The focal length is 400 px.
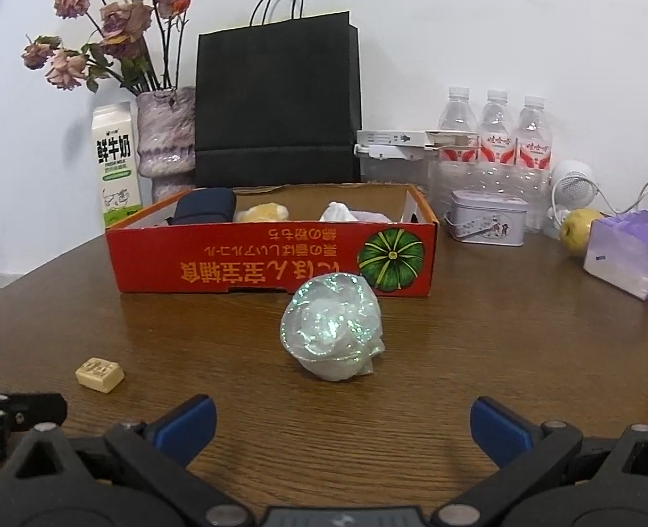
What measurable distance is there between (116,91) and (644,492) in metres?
0.937

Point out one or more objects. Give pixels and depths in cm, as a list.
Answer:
- dark navy case (205,205): 43.7 cm
- shallow red cardboard box (271,262): 35.9 cm

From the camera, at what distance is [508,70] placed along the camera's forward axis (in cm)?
54.7

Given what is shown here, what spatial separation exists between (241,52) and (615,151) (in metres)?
0.642

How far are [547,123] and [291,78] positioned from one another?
403mm

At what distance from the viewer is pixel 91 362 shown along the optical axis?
244 millimetres

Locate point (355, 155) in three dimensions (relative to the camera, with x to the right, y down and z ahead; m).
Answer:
(0.043, -0.155, 0.550)

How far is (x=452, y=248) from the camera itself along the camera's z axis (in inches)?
19.48

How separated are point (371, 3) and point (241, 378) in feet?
2.032

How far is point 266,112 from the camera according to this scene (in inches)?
21.98

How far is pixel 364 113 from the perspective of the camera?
0.633 m

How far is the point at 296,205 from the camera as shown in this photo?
1.868 feet

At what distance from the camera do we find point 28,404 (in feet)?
0.468

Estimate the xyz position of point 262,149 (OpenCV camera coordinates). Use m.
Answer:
(-0.093, -0.172, 0.576)

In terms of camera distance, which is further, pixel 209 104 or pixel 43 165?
pixel 43 165

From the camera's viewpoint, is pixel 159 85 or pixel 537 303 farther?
pixel 159 85

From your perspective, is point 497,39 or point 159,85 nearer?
point 497,39

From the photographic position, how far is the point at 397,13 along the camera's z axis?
55.9 centimetres
